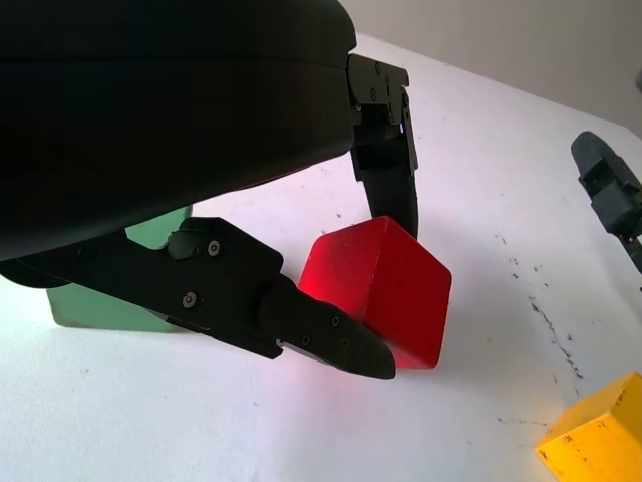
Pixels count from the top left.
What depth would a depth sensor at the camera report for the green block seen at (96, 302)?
13.8 cm.

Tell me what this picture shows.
A black robotic gripper holds a red block above or on a white surface, with a green object and a yellow-orange block nearby.

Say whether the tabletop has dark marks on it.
Yes, it has dark marks.

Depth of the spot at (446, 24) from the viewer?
49.3 cm.

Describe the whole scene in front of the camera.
A black robotic gripper reaches over a pale, scuffed surface and has its fingers around a red block. A green object is partly hidden behind the gripper on the left, and a yellow-orange block is cut off at the lower right. Part of another black mechanical device is visible at the right edge.

